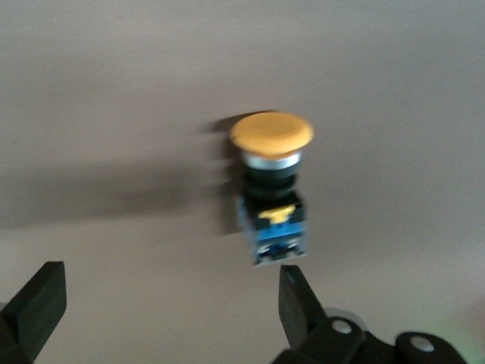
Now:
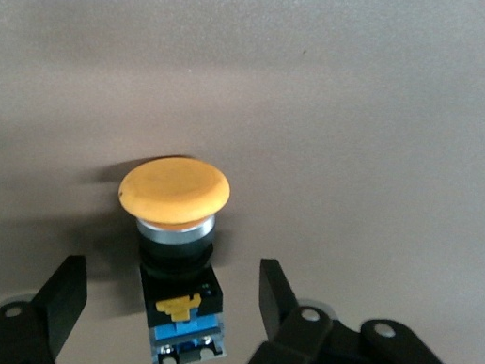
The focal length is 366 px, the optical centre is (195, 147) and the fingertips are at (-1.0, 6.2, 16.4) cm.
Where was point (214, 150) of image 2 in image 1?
[296, 106]
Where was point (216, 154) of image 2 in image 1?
[297, 108]
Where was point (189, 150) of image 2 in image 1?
[278, 106]
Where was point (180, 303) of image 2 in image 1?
[275, 211]
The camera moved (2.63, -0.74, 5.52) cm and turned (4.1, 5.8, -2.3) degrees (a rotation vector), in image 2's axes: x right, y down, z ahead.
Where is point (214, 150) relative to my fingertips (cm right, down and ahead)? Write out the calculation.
In image 1: (296, 106)
Lens distortion: small
With the camera's turn undone = (296, 106) rotated by (-4.1, -5.8, 2.3) degrees = (258, 136)
Shift in x = 258 - 214 = 44 px
Pixels from centre = 258 - 195 = 63 px
Depth = (focal length * move right - pixels from centre * move ahead) / shift = (366 * 2.63 - 63 * 5.52) / 44 = (962.58 - 347.76) / 44 = 614.82 / 44 = 14.0 cm
Right of the camera = (x - centre x) * depth / focal length = (214 - 195) * 14.0 / 366 = 0.7 cm
Down from the camera = (y - centre y) * depth / focal length = (150 - 147) * 14.0 / 366 = 0.1 cm
From the fingertips = (right, down, depth) - fingertips = (0.7, 0.1, 14.0) - (-1.0, 6.2, 16.4) = (1.7, -6.1, -2.4) cm
Is that point where the fingertips would close? no
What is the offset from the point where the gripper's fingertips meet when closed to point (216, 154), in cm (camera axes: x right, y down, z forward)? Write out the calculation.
In image 1: (297, 108)
Lens distortion: small
With the camera's turn undone = (297, 108) rotated by (-4.1, -5.8, 2.3) degrees = (259, 138)
Shift in x = 259 - 216 = 43 px
Pixels from centre = 259 - 195 = 64 px
Depth = (focal length * move right - pixels from centre * move ahead) / shift = (366 * 2.63 - 64 * 5.52) / 43 = (962.58 - 353.28) / 43 = 609.3 / 43 = 14.2 cm
Right of the camera = (x - centre x) * depth / focal length = (216 - 195) * 14.2 / 366 = 0.8 cm
Down from the camera = (y - centre y) * depth / focal length = (154 - 147) * 14.2 / 366 = 0.3 cm
From the fingertips = (right, down, depth) - fingertips = (0.8, 0.3, 14.2) - (-1.0, 6.2, 16.4) = (1.8, -5.9, -2.2) cm
Is that point where the fingertips would close? no
